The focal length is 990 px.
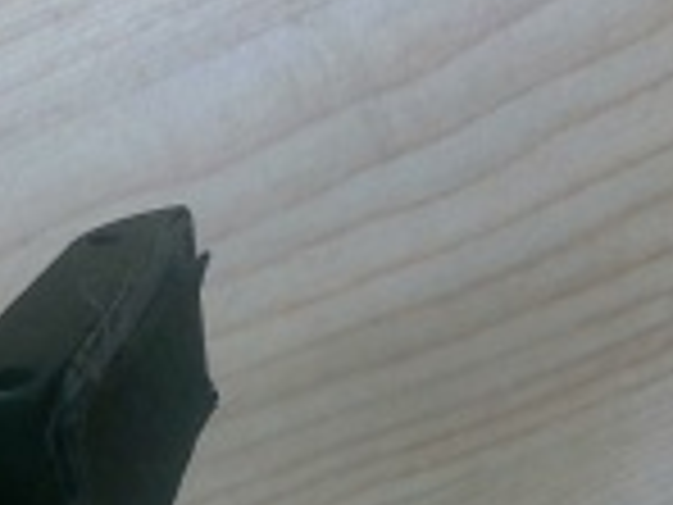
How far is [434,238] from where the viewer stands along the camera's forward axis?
17.4 cm

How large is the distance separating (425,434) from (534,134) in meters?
0.056

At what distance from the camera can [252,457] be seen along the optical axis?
0.173 m

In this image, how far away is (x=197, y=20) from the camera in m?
0.186

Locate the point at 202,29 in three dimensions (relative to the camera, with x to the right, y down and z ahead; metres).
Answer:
(-0.024, -0.040, 0.185)

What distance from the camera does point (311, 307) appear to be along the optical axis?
17.5cm

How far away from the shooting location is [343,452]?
6.73 inches

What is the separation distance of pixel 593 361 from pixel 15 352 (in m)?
0.110

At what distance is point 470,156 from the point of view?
0.175 metres

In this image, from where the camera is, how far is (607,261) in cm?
16.8

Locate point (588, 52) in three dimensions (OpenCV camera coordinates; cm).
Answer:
(4.5, -3.6, 17.4)

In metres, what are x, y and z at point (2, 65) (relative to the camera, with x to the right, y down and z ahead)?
(-0.061, -0.034, 0.190)

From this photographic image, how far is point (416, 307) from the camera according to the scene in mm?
172

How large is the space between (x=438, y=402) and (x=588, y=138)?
53 mm

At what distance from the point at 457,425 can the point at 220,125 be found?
0.068 meters

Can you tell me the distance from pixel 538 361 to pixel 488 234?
0.024 meters

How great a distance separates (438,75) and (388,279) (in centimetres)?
3.8

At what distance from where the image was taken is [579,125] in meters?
0.173
